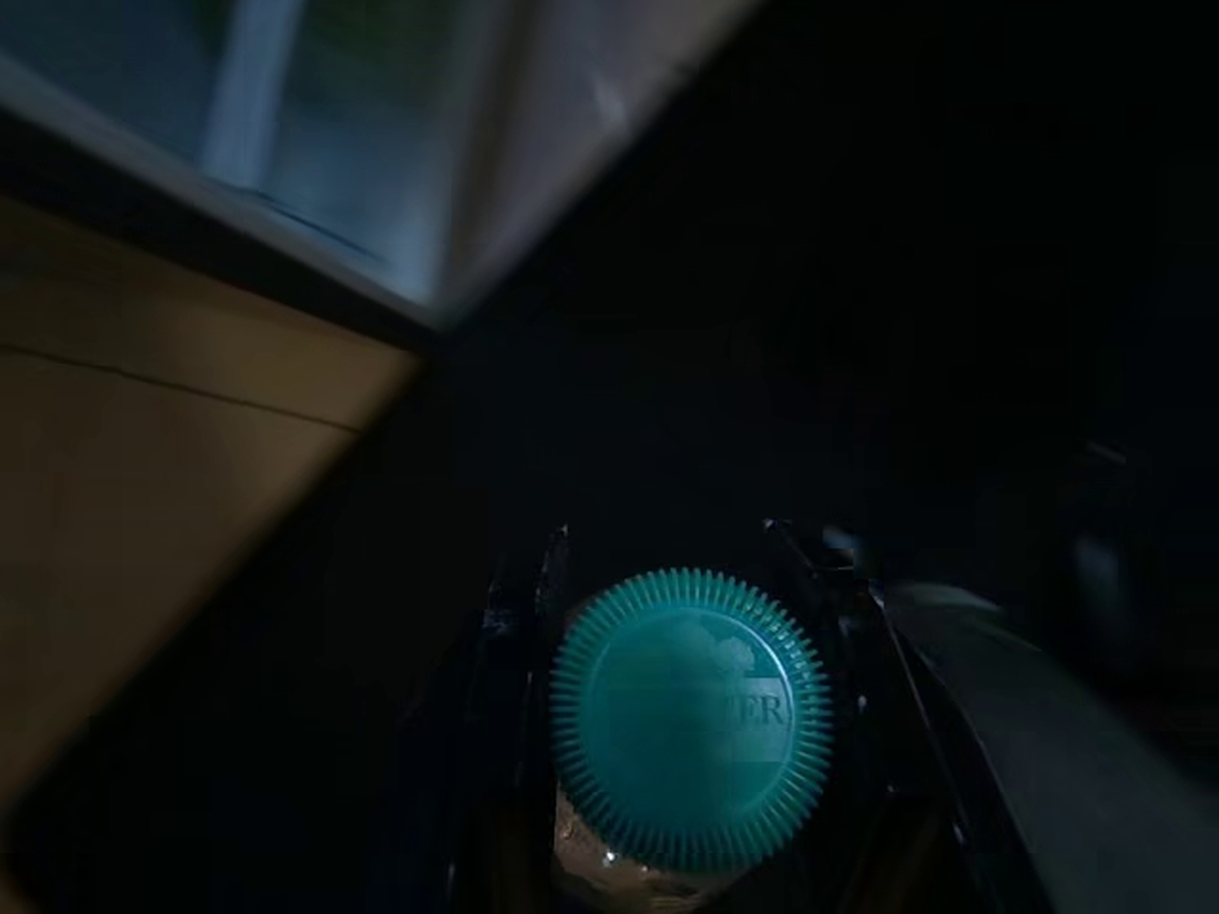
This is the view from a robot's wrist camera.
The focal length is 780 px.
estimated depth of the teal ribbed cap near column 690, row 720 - 7.4 centimetres
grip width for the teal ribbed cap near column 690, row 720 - 2.7 centimetres
